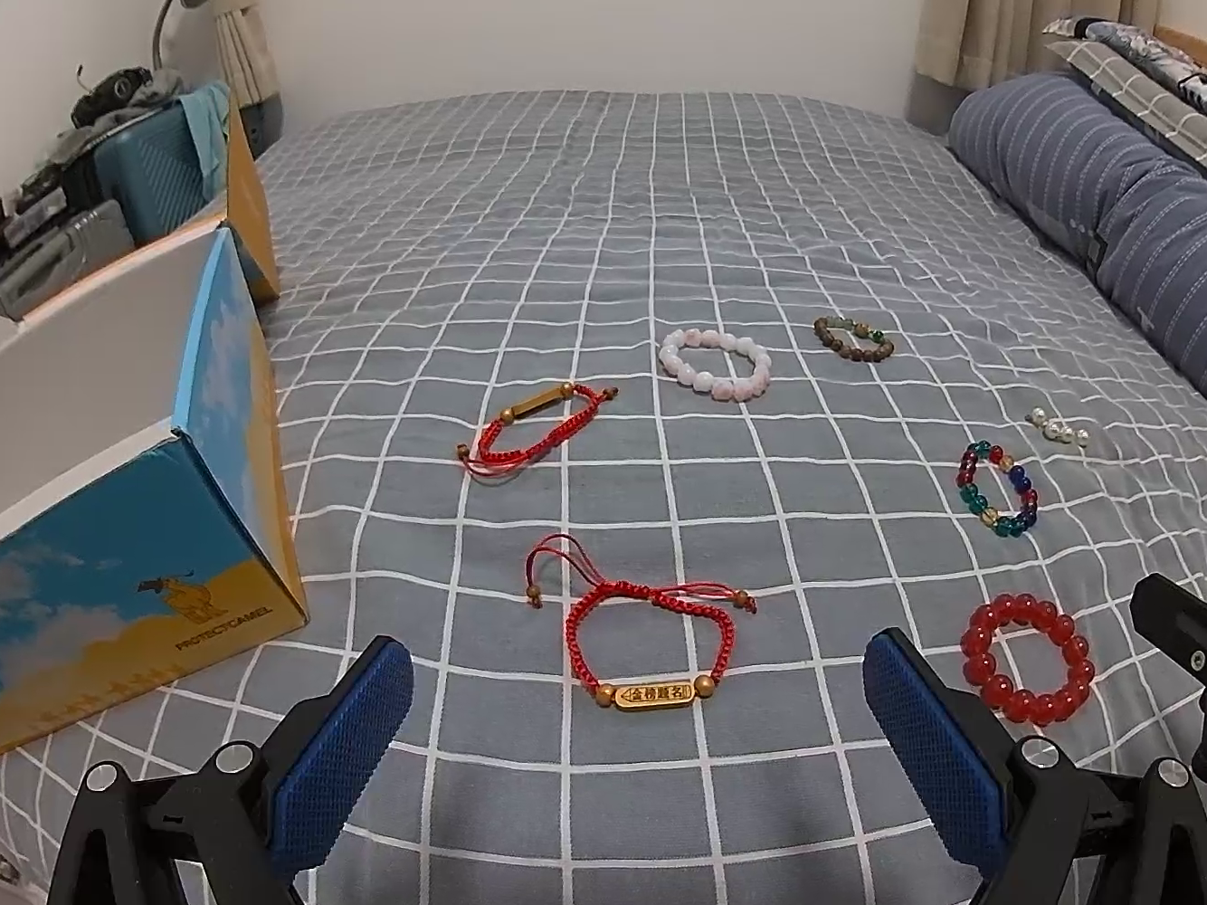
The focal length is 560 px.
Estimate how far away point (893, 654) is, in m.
0.10
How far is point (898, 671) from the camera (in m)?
0.09
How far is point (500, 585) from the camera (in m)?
0.23
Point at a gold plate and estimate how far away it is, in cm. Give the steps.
Position in the image: (643, 697)
Opposite edges: (613, 699), (694, 694)
Apparent span = √((694 − 613)² + (699 − 694)²) = 81 px
Physical span ≈ 3.0 cm
Depth = focal length × physical span / apparent span = 560 × 3.0 / 81 = 20.7 cm
